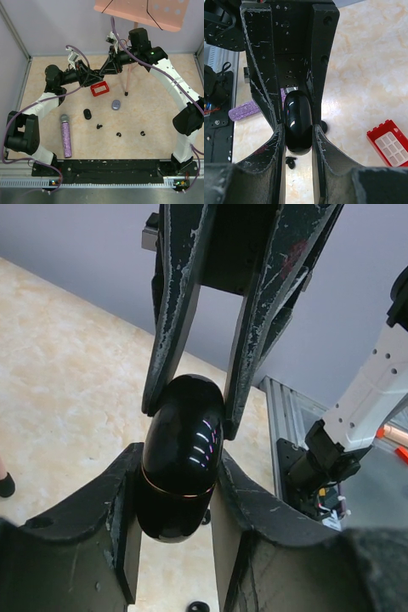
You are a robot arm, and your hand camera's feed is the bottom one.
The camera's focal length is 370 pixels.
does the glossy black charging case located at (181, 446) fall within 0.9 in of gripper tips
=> No
